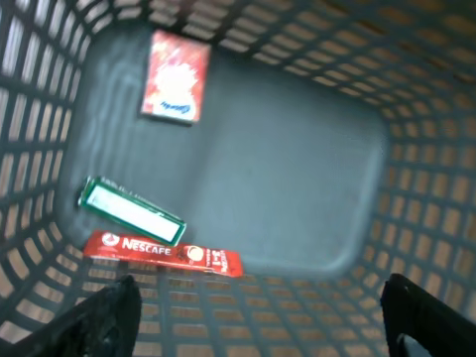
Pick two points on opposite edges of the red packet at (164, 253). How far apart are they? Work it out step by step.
Actual size: about 15.3 cm
Endpoints: (87, 242), (241, 264)
Size in the image = sqrt((241 - 87)^2 + (264 - 242)^2) = 156 px
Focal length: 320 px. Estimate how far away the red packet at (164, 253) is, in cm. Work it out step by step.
Distance = focal length * actual size / size in the image = 320 * 15.3 / 156 = 31.4 cm
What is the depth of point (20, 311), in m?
0.195
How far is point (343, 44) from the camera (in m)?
0.261
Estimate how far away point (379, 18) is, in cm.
21.6
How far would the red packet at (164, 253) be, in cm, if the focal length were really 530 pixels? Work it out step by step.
Distance = focal length * actual size / size in the image = 530 * 15.3 / 156 = 52.0 cm
